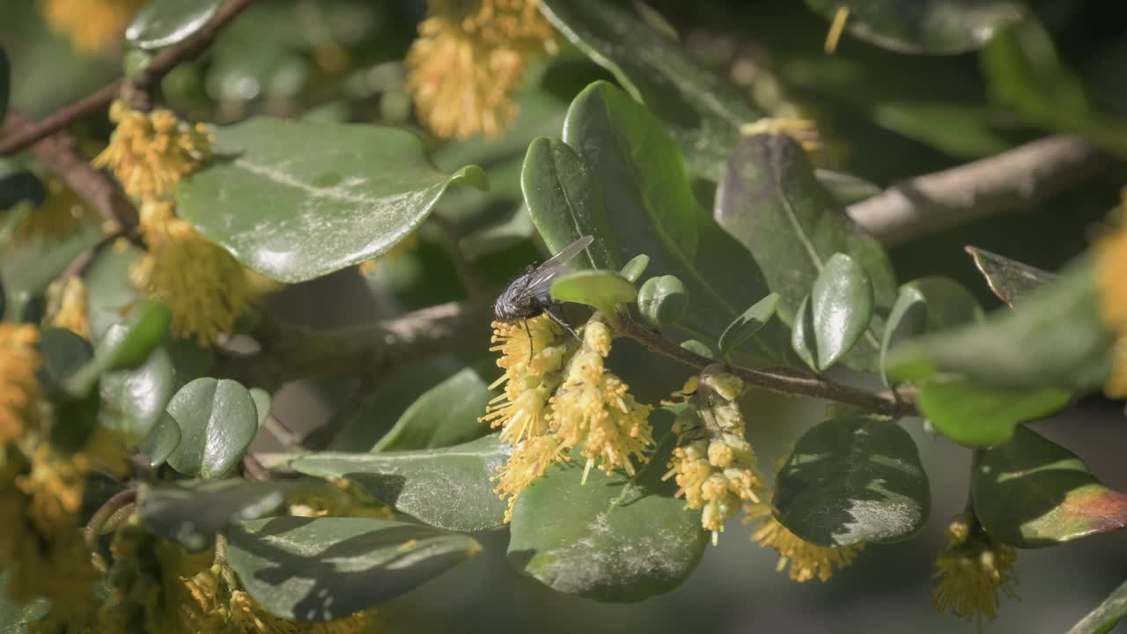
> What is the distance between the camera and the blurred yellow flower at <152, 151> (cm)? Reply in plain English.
The distance between the lens and the blurred yellow flower at <152, 151> is 15.1 cm.
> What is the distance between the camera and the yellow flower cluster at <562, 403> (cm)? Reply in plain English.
The distance between the lens and the yellow flower cluster at <562, 403> is 12.5 cm.
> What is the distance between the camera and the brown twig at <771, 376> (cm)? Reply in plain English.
The distance between the lens and the brown twig at <771, 376> is 13.1 cm.
